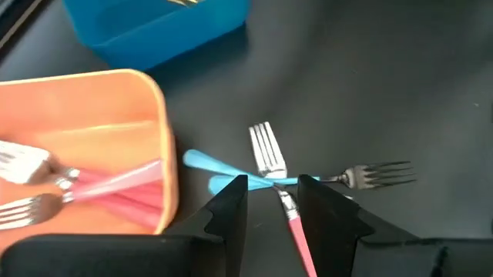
**Question:** How far into the scene is the pink fork at pixel [271, 173], counting from the camera?
[a] 10 inches [b] 5 inches [c] 22 inches [d] 49 inches
**Answer:** [a] 10 inches

